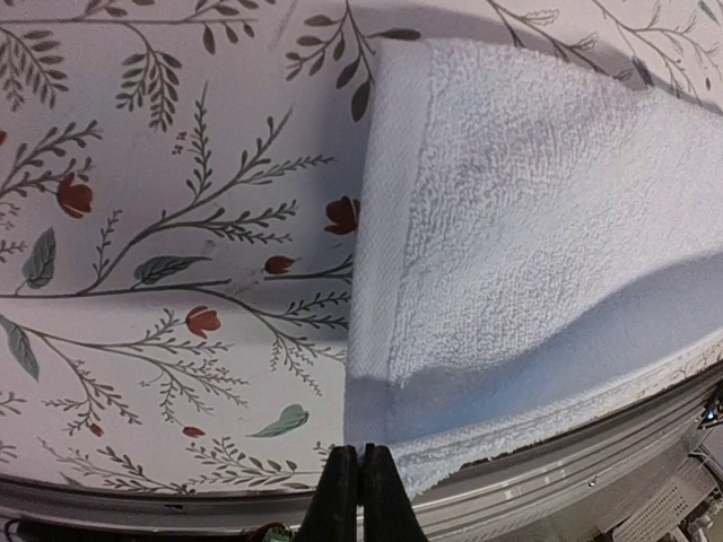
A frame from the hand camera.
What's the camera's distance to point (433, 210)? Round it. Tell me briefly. Relative to the camera, point (433, 210) sits at a depth of 0.11 m.
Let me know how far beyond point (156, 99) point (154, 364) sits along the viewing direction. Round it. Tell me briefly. Taking point (156, 99) as the reference, point (154, 364) is farther away by 0.04 m.
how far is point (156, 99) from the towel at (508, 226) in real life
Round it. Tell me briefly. The distance of the towel at (508, 226) from point (156, 99) is about 0.11 m.
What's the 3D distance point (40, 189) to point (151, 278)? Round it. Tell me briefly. Point (40, 189) and point (151, 278) sit about 0.05 m from each other.
